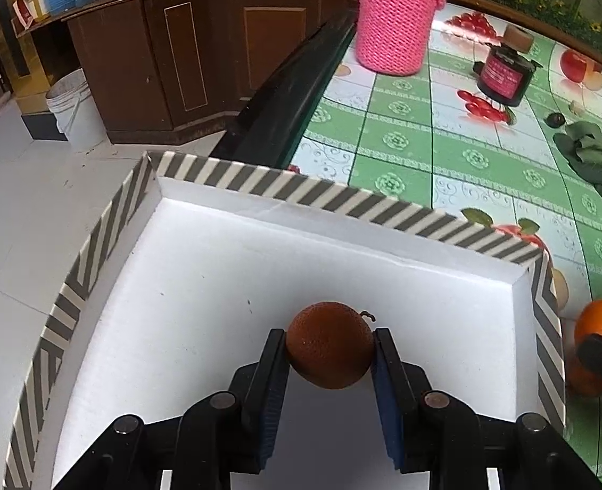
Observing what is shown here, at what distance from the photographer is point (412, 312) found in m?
0.155

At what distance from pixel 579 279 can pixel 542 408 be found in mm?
121

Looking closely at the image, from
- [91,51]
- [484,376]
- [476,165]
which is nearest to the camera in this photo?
[484,376]

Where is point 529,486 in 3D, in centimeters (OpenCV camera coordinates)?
(4.6, 5.0, 4.1)

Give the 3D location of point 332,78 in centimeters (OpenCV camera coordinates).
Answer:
(2.8, -16.2, 29.0)

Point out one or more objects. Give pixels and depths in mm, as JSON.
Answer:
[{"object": "dark reddish-brown round fruit", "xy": [330, 344], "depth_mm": 102}, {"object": "orange", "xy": [601, 322], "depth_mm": 100}]

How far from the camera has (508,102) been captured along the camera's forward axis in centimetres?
28.7

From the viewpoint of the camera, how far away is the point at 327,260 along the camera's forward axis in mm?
167

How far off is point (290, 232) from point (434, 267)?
81mm

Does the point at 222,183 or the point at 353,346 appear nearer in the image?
the point at 353,346

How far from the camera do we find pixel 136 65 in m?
1.032

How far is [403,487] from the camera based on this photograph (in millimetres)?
108

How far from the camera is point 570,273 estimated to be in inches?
6.86

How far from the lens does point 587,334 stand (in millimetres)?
105

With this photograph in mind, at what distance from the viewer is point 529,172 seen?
22.8 centimetres

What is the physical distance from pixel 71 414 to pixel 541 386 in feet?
0.733

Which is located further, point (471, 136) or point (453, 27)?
point (453, 27)

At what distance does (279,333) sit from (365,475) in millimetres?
74
